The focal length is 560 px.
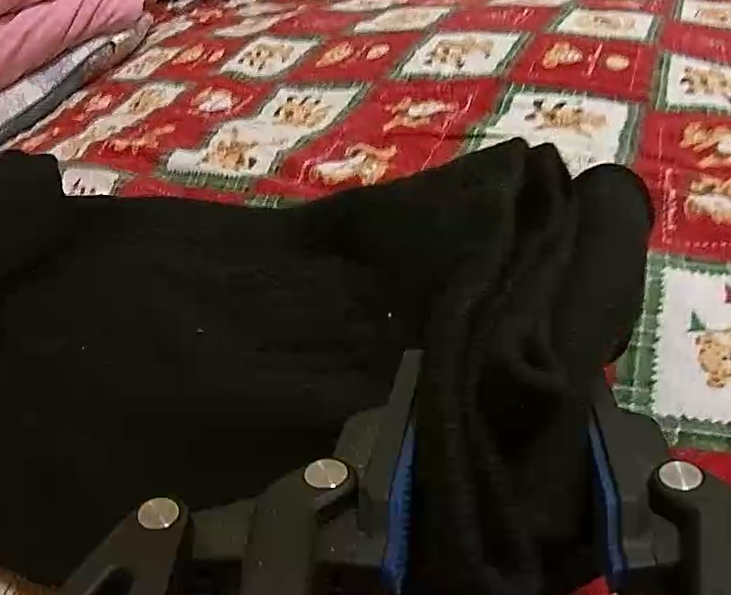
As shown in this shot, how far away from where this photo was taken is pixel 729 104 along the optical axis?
0.931 feet

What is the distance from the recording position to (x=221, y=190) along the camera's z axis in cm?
30.6

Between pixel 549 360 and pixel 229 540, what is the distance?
0.071 meters

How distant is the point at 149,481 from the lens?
0.138 m

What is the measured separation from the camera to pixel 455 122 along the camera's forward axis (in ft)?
1.035

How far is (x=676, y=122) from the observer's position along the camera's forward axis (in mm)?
278

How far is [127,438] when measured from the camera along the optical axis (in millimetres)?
147

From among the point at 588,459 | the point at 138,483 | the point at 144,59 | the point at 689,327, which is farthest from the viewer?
the point at 144,59

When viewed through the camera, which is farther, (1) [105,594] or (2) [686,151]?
(2) [686,151]

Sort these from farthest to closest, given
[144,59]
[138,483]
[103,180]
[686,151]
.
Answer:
[144,59]
[103,180]
[686,151]
[138,483]

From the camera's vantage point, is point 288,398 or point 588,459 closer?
point 588,459

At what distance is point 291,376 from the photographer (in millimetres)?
143

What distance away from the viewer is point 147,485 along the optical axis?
0.137m

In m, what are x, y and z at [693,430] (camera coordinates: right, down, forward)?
(0.095, 0.043, 0.145)

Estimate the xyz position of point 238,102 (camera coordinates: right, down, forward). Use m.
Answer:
(-0.105, -0.148, 0.418)

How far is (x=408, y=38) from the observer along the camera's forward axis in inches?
17.53

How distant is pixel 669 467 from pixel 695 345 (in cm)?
11.7

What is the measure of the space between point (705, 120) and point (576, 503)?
282mm

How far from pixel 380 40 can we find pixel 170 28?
15.83 inches

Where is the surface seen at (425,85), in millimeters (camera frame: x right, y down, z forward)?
(38, -144, 364)

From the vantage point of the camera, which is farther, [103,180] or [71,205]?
[103,180]

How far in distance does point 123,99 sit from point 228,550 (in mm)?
549

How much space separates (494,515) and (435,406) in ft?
0.078
